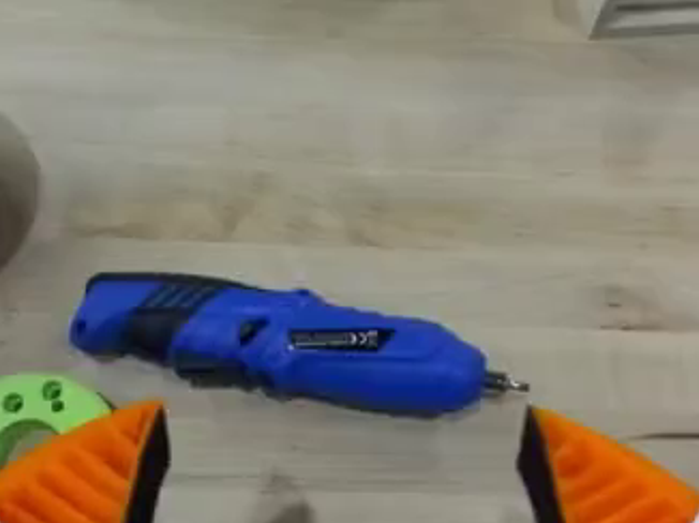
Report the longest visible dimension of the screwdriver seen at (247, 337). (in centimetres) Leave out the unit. 22.6
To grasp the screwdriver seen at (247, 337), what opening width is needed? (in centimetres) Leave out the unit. 5.3
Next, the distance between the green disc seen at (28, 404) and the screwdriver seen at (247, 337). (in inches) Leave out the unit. 4.6
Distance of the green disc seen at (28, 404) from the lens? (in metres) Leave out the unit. 0.392
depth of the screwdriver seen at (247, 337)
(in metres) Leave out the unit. 0.379
